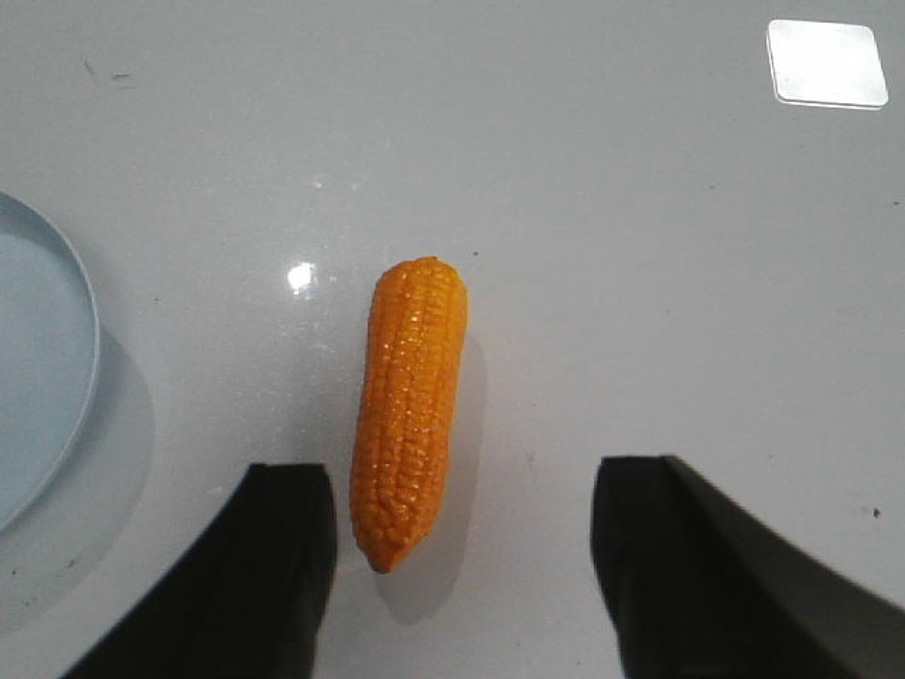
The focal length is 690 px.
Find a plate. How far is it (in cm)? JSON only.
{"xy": [48, 310], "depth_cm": 34.8}
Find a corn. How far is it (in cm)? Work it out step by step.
Pixel: (419, 307)
Endpoints: (386, 571), (425, 258)
Size in the image = sqrt((425 - 386)^2 + (571 - 258)^2) = 315 px
True size: about 13.4 cm
Depth = focal length * true size / size in the image = 690 * 13.4 / 315 = 29.4 cm
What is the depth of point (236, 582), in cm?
8.4
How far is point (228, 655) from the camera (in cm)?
7.4
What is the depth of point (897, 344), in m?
0.342
